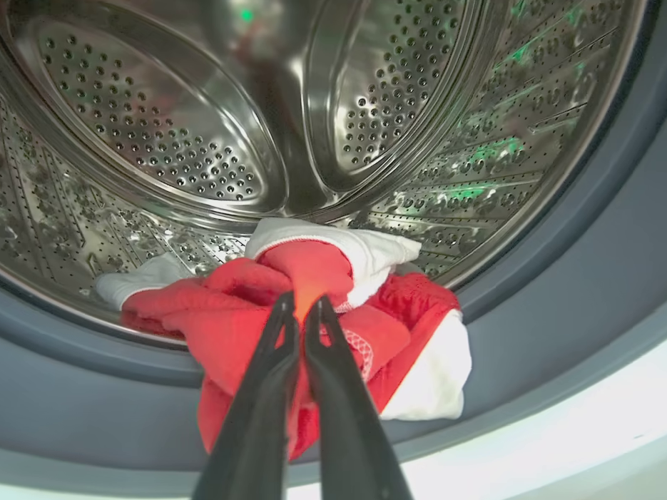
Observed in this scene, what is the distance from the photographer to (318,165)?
1.537 feet

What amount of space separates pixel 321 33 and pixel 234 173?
19.8cm

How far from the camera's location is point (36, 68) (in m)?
0.34

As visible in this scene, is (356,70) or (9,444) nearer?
(9,444)

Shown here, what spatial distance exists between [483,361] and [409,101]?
1.152 ft

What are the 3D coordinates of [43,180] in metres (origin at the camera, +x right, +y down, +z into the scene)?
(-0.293, -0.071, 0.331)

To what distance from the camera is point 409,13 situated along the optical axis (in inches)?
14.73

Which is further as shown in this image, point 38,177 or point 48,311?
point 38,177

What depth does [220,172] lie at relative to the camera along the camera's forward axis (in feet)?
1.51

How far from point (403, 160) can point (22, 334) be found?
0.43 meters

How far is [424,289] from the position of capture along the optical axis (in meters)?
0.21

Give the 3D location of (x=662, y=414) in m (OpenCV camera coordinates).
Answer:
(0.188, 0.094, 0.195)

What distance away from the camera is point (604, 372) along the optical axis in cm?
15.7

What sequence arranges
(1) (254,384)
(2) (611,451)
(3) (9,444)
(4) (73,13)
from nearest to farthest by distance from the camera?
1. (1) (254,384)
2. (3) (9,444)
3. (2) (611,451)
4. (4) (73,13)

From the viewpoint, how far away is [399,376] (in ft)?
0.60

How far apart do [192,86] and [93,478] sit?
0.38 metres

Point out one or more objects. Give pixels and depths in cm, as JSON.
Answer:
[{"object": "drum", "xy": [141, 120], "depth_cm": 40.2}]

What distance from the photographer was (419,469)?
8.72 inches
